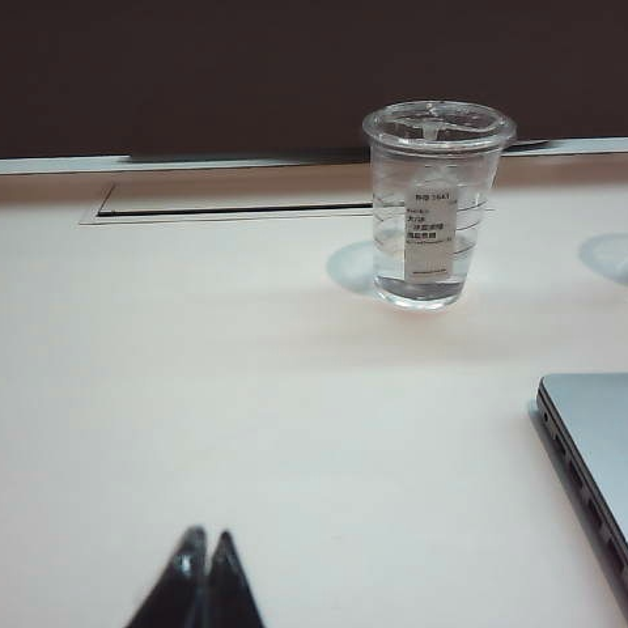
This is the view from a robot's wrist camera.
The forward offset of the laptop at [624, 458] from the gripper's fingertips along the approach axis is 0.147 m.
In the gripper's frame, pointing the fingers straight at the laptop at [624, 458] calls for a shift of 0.172 m to the right and 0.112 m down.
